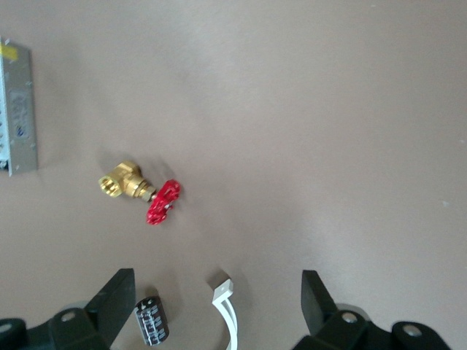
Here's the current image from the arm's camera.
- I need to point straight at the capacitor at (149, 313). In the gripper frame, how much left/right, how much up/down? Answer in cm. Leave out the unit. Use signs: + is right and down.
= -8.7, 10.4
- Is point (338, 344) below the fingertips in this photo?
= yes
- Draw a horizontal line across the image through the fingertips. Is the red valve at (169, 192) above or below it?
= above
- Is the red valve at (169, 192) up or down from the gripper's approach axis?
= up
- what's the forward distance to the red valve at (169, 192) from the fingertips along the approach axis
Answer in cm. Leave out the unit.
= 12.8
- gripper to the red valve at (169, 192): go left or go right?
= left
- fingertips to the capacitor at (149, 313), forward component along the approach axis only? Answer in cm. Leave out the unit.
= 14.5
